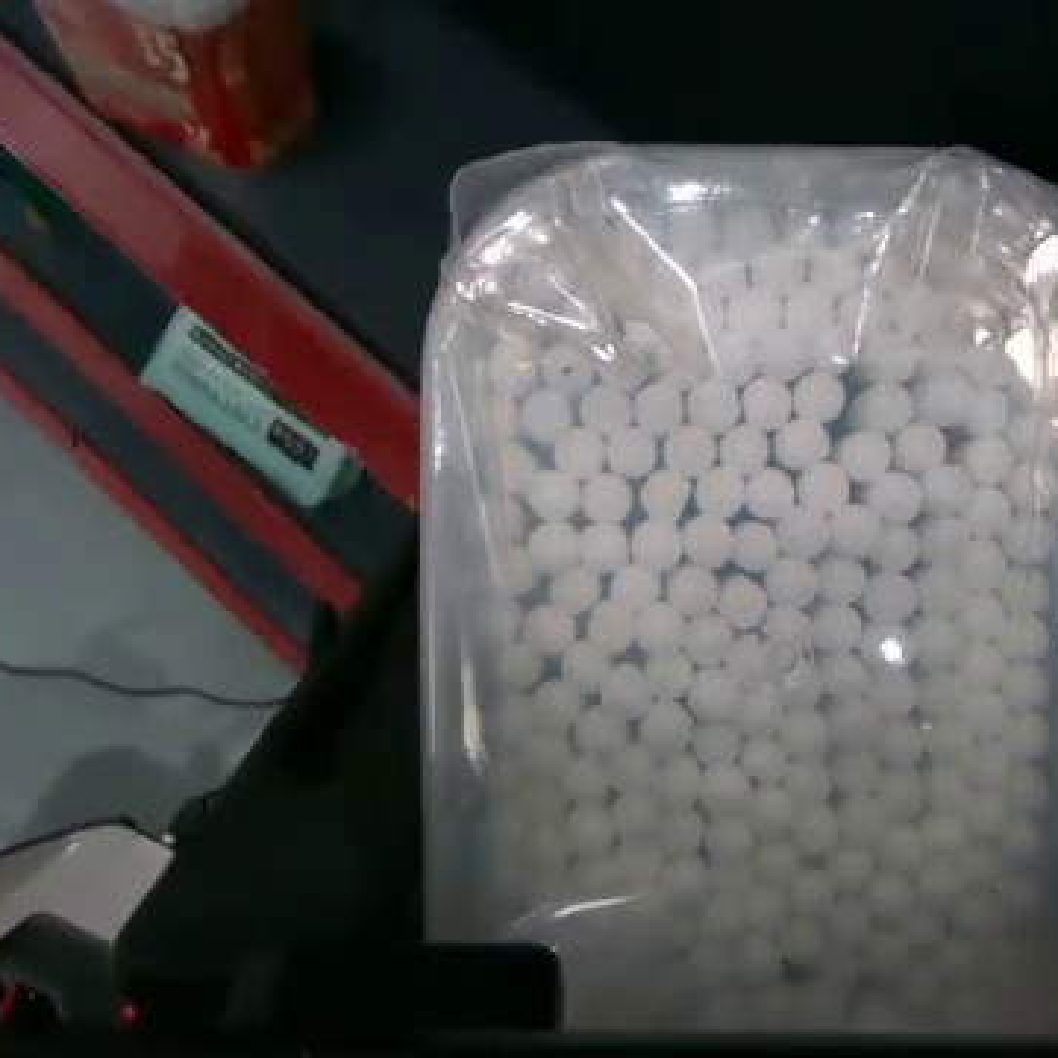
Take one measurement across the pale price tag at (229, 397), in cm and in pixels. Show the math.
Physical size ≈ 18.4 cm
Edge pixels: (160, 341), (347, 492)
Apparent size = √((347 - 160)² + (492 - 341)²) = 240 px
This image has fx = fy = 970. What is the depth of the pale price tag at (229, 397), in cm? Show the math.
Depth = focal length · physical size / apparent size = 970 · 18.4 / 240 = 74.4 cm
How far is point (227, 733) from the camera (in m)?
1.169
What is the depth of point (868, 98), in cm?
36.0
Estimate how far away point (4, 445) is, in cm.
124.6
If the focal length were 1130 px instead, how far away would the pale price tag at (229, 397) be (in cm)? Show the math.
Depth = focal length · physical size / apparent size = 1130 · 18.4 / 240 = 86.6 cm
